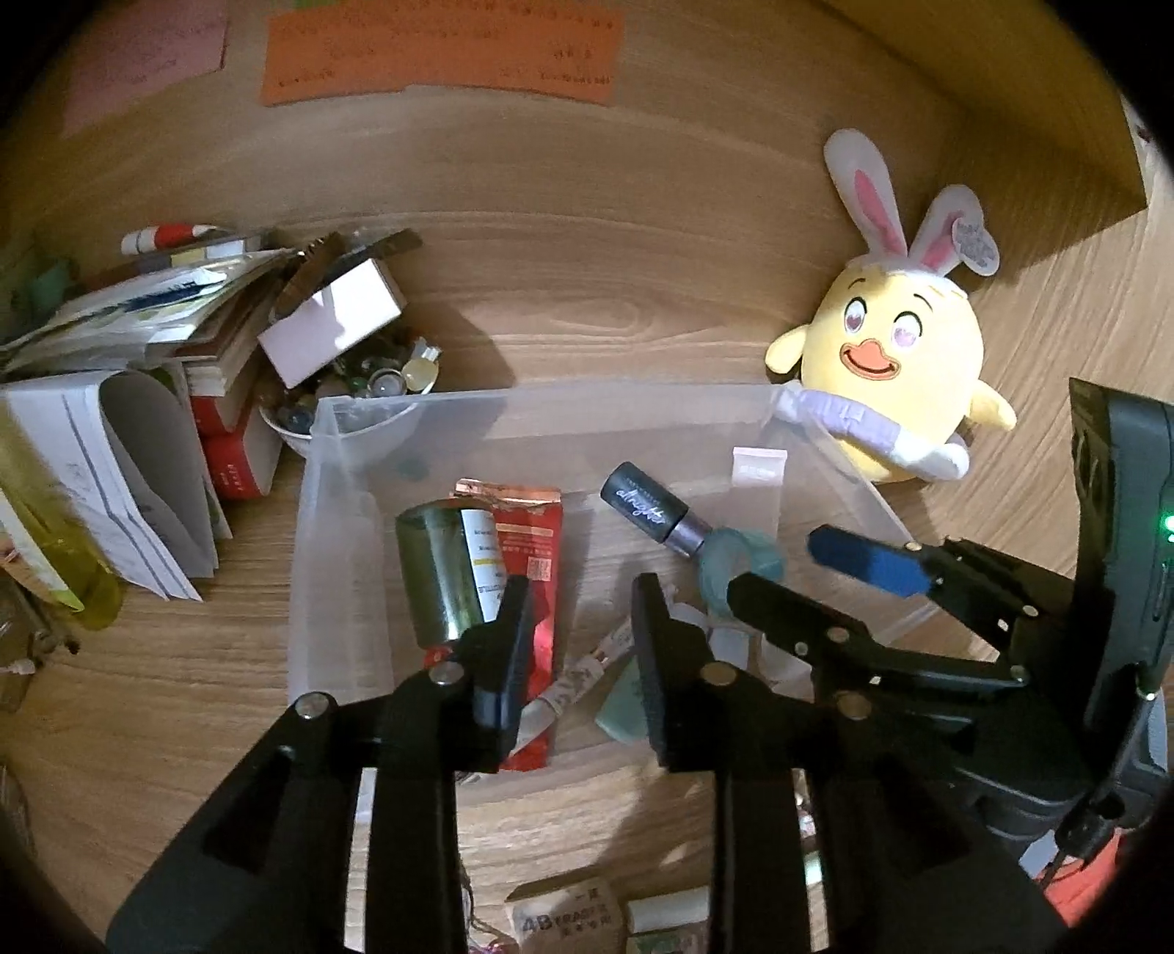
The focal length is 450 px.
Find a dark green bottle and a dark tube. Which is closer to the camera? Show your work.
Dark green bottle: at (441, 566), depth: about 15.2 cm
Dark tube: at (650, 511), depth: about 23.2 cm
Compare the depths: 15.2 < 23.2
Closer: dark green bottle
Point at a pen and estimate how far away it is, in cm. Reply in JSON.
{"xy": [580, 679], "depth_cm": 16.7}
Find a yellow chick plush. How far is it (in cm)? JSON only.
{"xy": [896, 375], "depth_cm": 25.2}
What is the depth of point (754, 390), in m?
0.250
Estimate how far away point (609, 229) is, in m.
0.267
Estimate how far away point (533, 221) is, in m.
0.250
